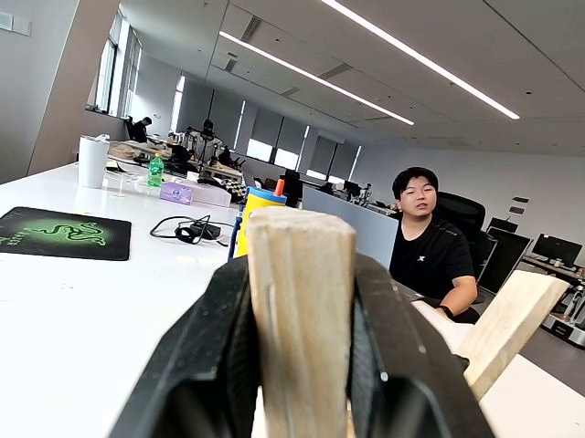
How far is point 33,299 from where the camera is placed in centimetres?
37.3

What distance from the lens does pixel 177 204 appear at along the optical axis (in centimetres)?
109.8

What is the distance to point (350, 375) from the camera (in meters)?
0.068

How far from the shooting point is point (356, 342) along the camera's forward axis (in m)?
0.064

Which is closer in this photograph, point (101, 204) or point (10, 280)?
point (10, 280)

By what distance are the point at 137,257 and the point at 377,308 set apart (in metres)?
0.630

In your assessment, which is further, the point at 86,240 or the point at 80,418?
the point at 86,240

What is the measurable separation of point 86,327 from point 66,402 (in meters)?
0.120

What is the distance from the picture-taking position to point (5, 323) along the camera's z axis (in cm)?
32.1

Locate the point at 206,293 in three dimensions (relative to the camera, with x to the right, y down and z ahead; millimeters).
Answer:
(-22, 13, 66)

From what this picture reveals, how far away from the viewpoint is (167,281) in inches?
20.65

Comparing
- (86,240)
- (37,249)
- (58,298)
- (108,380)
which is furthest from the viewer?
(86,240)

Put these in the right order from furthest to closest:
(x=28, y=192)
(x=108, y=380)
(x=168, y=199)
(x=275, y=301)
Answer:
(x=168, y=199)
(x=28, y=192)
(x=108, y=380)
(x=275, y=301)

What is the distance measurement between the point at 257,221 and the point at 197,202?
4.168 ft

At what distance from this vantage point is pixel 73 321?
14.10 inches

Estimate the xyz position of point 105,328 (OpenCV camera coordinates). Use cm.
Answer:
(-25.2, 11.8, 36.3)

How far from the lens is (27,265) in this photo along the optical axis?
445mm

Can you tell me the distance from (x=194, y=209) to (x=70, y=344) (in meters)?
0.832

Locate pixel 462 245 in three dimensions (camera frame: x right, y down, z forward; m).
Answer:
(0.701, 0.027, 1.189)

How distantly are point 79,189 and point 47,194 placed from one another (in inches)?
5.26

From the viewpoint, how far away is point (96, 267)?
500 mm

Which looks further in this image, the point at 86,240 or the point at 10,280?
the point at 86,240

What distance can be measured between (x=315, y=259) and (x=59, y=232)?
2.401 ft
